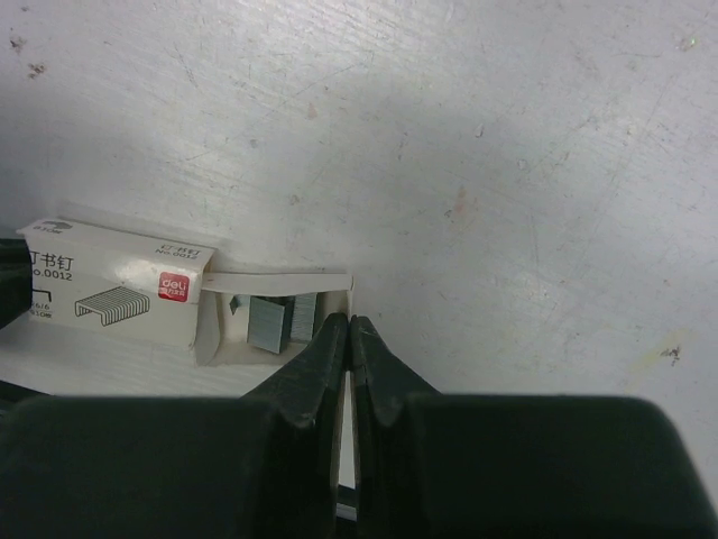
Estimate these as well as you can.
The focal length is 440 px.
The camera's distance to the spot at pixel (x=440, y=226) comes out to 0.14 m.
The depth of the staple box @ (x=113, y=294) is 0.13 m.
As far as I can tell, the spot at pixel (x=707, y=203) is 0.14 m from the camera.
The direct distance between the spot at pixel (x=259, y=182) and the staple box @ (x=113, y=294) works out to 0.06 m.
